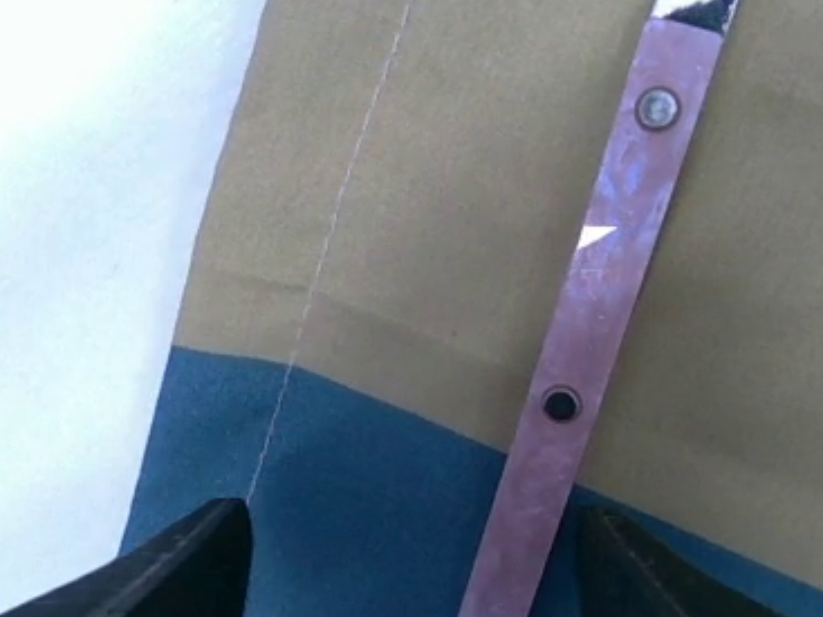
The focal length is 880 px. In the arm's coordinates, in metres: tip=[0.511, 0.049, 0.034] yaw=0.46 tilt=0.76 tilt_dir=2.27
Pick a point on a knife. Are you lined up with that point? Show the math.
Knife: pixel (676, 54)
Going straight down, the gripper lands at: (423, 512)
Error right in the image: about 0.040 m
Error up in the image: about 0.073 m
Image right, in the arm's axes = (cos(yaw), sin(yaw)) = (cos(0.46), sin(0.46)) = (0.896, 0.444)
Image up, in the arm's axes = (-sin(yaw), cos(yaw)) = (-0.444, 0.896)
Move = error right * image right + error up * image up = 0.040 * (0.896, 0.444) + 0.073 * (-0.444, 0.896) = (0.003, 0.083) m
New position = tip + move = (0.511, 0.049) + (0.003, 0.083) = (0.514, 0.132) m
Length of the move = sqrt(0.003^2 + 0.083^2) = 0.083 m
Lined up (within 0.02 m)? 0.083 >= 0.02, so no
